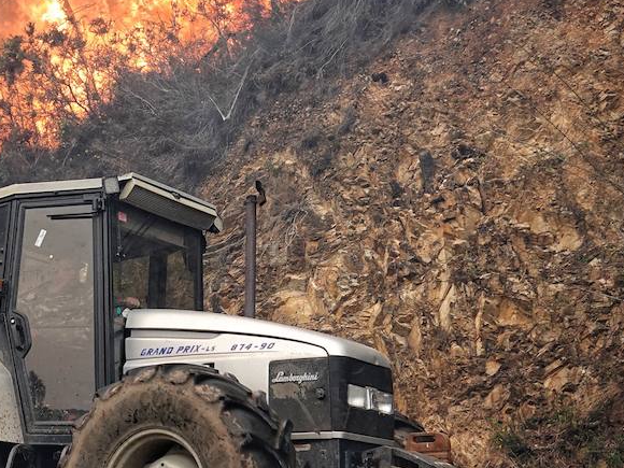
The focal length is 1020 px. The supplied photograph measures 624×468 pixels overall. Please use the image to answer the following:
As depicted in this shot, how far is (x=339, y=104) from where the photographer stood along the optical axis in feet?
50.7

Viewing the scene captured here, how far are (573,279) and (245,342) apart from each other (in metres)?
4.91

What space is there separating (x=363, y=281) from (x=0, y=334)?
550cm

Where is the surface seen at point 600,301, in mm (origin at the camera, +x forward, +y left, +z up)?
(10771, -2887, -669)

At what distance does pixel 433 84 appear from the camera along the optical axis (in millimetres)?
14526

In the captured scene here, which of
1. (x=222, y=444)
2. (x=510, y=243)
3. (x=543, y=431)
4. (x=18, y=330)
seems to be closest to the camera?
(x=222, y=444)

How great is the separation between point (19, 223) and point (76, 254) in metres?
0.66

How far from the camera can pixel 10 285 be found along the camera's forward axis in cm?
808

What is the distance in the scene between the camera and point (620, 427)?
9619 mm

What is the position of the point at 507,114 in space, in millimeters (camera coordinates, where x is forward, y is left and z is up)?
(13245, -2455, 1530)

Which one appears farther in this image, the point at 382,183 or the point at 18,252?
the point at 382,183

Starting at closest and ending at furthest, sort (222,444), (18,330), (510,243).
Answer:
(222,444), (18,330), (510,243)

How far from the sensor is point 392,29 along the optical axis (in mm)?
15887

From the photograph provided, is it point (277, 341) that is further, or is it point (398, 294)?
point (398, 294)

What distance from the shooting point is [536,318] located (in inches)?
432

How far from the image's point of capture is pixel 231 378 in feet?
22.2

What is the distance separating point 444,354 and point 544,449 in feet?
5.63

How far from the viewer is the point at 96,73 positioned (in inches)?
906

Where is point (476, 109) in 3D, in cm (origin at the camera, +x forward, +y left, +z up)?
(1361, -213, 165)

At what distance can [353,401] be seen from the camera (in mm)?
7149

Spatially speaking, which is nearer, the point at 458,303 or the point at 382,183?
the point at 458,303

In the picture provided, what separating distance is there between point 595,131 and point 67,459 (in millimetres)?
7878

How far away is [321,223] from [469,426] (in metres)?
4.04
